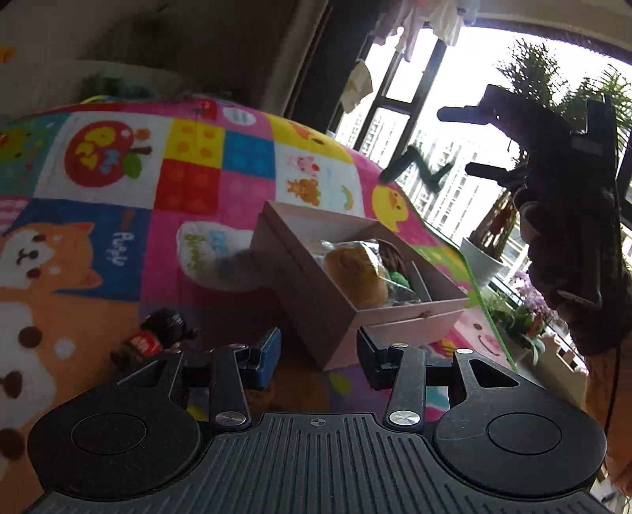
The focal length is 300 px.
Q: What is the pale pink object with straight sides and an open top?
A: It is an open box with a few items inside.
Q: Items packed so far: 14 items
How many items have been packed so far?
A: So far, 14 items have been packed.
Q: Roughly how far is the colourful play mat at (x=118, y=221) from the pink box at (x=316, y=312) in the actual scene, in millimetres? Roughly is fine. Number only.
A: 264
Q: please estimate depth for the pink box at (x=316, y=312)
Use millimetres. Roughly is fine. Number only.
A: 243
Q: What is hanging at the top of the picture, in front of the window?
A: Some light-coloured pieces of cloth that look like laundry are hanging there.
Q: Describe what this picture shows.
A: A black gripper faces a colourful cartoon-patterned mat with an open box of items on it, while another dark gripper is held up on the right near a bright window with plants.
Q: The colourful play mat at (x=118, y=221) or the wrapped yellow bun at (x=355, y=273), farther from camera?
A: colourful play mat
